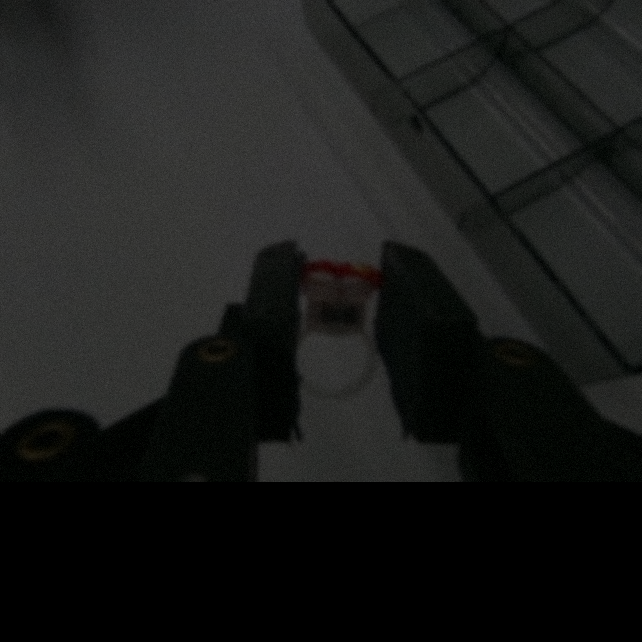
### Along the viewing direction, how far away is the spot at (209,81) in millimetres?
223 mm

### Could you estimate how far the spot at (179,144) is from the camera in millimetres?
210 mm

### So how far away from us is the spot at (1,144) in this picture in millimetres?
222 mm

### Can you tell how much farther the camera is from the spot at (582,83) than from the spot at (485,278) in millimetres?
28 mm

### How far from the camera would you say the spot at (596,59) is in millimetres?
201 mm

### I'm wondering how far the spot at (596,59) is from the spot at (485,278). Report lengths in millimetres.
111 mm

